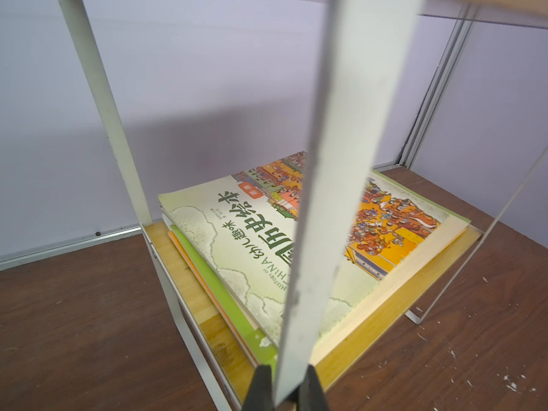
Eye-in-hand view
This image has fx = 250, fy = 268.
**Question:** Estimate the camera's range to the surface at (230, 205). Measure in centimetres.
**Answer:** 22.3 centimetres

**Question:** Range to the surface at (64, 69), in centimetres?
**Answer:** 33.5 centimetres

**Question:** Which of these two is further from the camera: the surface at (181, 51), the surface at (535, 56)?
**Answer:** The surface at (535, 56)

**Question:** What distance separates the surface at (209, 367) from the camera, in centimetres?
**Answer:** 28.9 centimetres

**Question:** How far is the surface at (245, 356) from me, looking through this camera, in centimetres?
**Answer:** 14.0 centimetres

